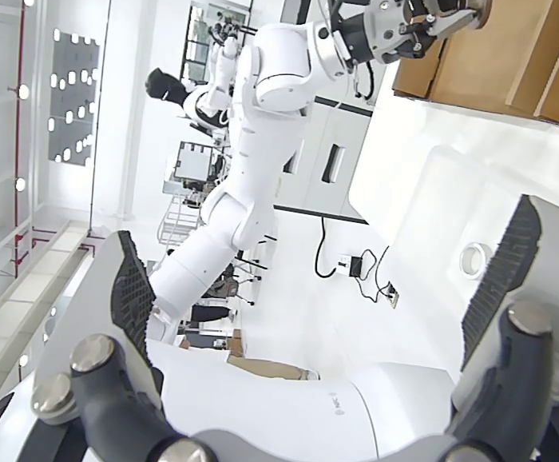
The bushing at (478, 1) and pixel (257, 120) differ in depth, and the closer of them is the bushing at (478, 1).
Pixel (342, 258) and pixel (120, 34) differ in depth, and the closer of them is pixel (342, 258).
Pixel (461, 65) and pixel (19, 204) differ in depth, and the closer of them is pixel (461, 65).
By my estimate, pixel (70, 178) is 6.32 m from the camera.
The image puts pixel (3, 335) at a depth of 5.50 m.
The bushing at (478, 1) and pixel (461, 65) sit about 0.21 m from each other.
